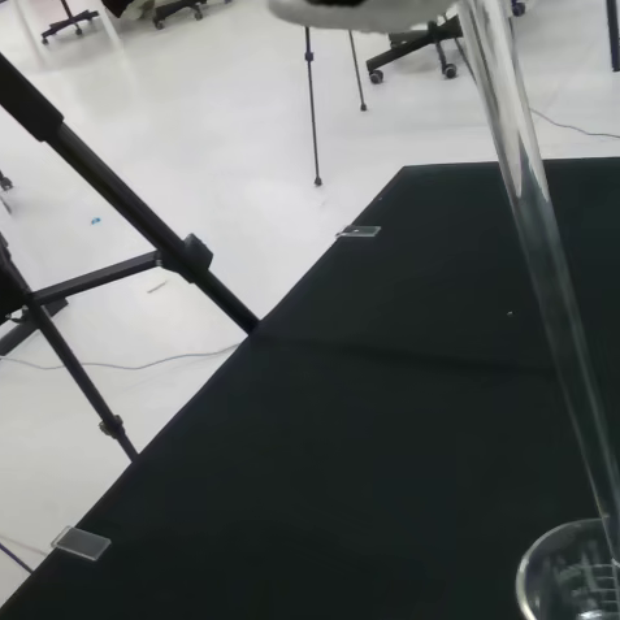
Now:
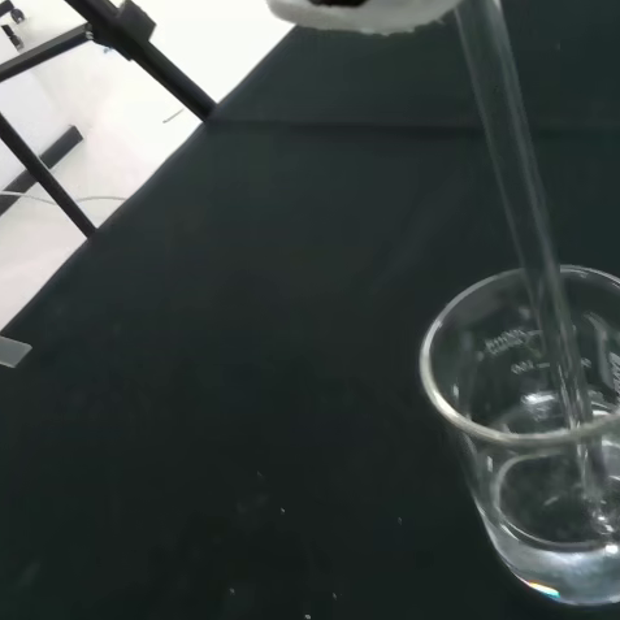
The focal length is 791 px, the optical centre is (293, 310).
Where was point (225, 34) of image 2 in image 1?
[208, 214]
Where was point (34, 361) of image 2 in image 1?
[116, 555]
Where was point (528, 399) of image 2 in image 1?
[583, 616]
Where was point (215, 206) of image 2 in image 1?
[270, 415]
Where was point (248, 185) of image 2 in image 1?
[299, 398]
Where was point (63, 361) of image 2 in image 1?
[143, 557]
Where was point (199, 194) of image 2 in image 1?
[254, 403]
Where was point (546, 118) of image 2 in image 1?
[553, 361]
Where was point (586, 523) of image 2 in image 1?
out of view
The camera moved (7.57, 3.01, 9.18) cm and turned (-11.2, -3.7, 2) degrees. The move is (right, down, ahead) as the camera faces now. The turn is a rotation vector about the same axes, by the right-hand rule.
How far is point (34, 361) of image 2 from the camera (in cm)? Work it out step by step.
Same point in image 1: (116, 555)
Lens distortion: small
Corrected for the turn = (116, 555) rotated by (11.2, 3.7, -2) degrees = (181, 396)
Disparity in x = 181 - 34 = 147 px
Pixels from centre = 181 - 293 = -112 px
Depth = (focal length * move right - pixels from centre * move ahead) / disparity = (791 * 7.57 - (-112) * 9.18) / 147 = (5987.87 - (-1028.16)) / 147 = 7016.03 / 147 = 47.7 cm
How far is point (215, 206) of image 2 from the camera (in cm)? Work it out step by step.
Same point in image 1: (270, 415)
Lens distortion: small
Corrected for the turn = (270, 415) rotated by (11.2, 3.7, -2) degrees = (322, 260)
Disparity in x = 322 - 215 = 107 px
Pixels from centre = 322 - 293 = 29 px
Depth = (focal length * move right - pixels from centre * move ahead) / disparity = (791 * 7.57 - 29 * 9.18) / 107 = (5987.87 - 266.22) / 107 = 5721.65 / 107 = 53.5 cm
